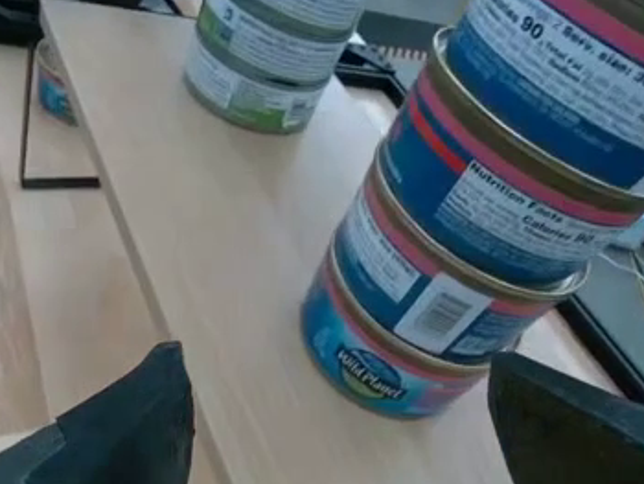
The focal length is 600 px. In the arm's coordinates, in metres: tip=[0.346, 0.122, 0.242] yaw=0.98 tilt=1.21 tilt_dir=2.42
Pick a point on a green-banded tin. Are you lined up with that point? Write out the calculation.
Green-banded tin: pixel (315, 2)
Going straight down, the gripper lands: below the image
Gap right in the image ≈ 0.003 m
Gap up in the image ≈ 0.241 m
Image right, in the arm's axes = (cos(yaw), sin(yaw)) = (cos(0.98), sin(0.98)) = (0.557, 0.830)
Image up, in the arm's axes = (-sin(yaw), cos(yaw)) = (-0.830, 0.557)
Move = gap right * image right + gap up * image up = 0.003 * (0.557, 0.830) + 0.241 * (-0.830, 0.557) = (-0.198, 0.137) m
New position = tip + move = (0.346, 0.122) + (-0.198, 0.137) = (0.148, 0.259) m
Distance to move = sqrt((-0.198)^2 + 0.137^2) = 0.241 m
Lined up (within 0.02 m)? 0.241 >= 0.02, so no
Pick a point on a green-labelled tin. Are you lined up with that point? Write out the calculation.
Green-labelled tin: pixel (267, 107)
Going straight down, the gripper lands: below the image
Gap right in the image ≈ -0.002 m
Gap up in the image ≈ 0.243 m
Image right, in the arm's axes = (cos(yaw), sin(yaw)) = (cos(0.98), sin(0.98)) = (0.557, 0.830)
Image up, in the arm's axes = (-sin(yaw), cos(yaw)) = (-0.830, 0.557)
Move = gap right * image right + gap up * image up = -0.002 * (0.557, 0.830) + 0.243 * (-0.830, 0.557) = (-0.203, 0.134) m
New position = tip + move = (0.346, 0.122) + (-0.203, 0.134) = (0.143, 0.256) m
Distance to move = sqrt((-0.203)^2 + 0.134^2) = 0.243 m
Lined up (within 0.02 m)? 0.243 >= 0.02, so no
